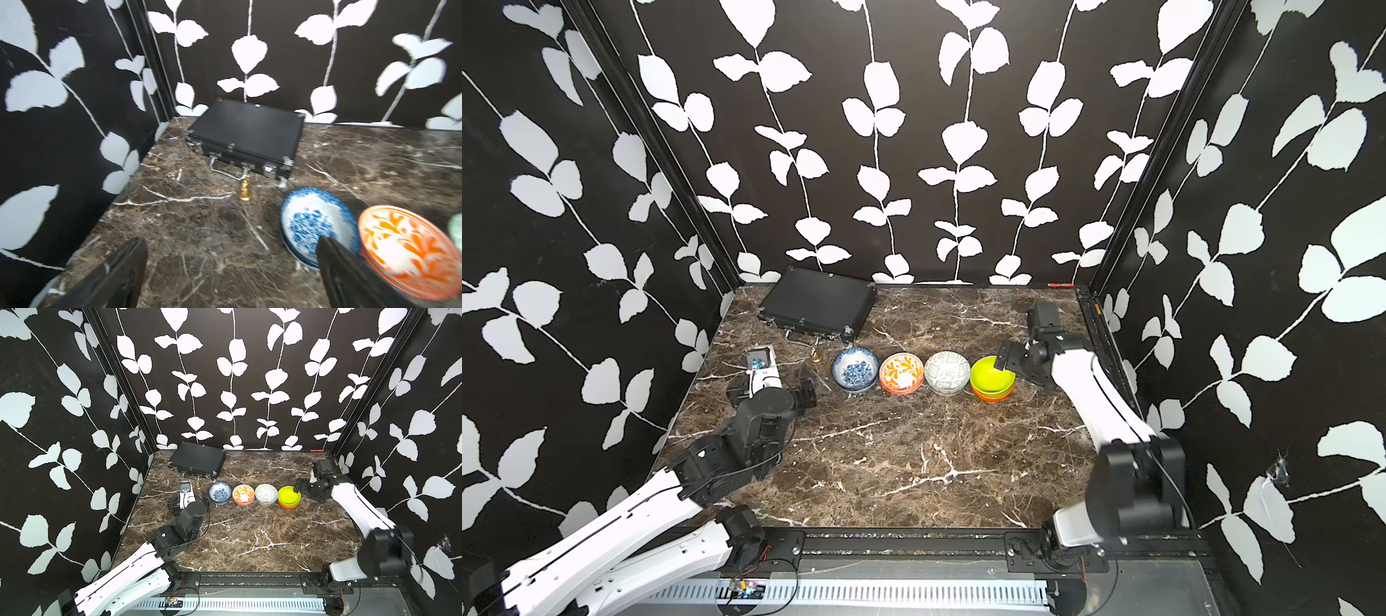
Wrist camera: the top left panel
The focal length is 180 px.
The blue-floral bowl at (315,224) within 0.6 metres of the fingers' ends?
Yep
